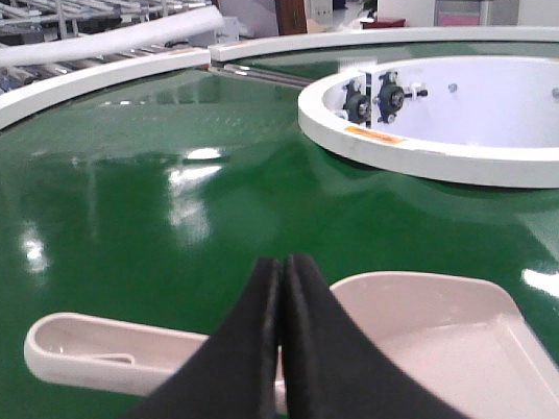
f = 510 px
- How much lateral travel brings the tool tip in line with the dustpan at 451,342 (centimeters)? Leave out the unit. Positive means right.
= 11.7
